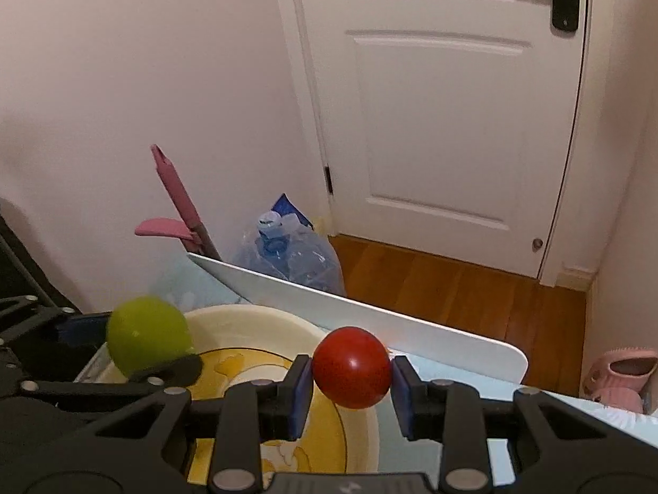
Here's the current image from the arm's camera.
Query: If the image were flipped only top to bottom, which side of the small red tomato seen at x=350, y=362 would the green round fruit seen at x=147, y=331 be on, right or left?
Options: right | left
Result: left
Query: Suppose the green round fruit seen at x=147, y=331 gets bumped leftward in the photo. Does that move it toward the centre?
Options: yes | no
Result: no
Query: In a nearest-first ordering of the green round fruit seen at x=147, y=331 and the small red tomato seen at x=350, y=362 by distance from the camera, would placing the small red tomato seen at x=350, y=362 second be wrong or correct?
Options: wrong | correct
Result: wrong
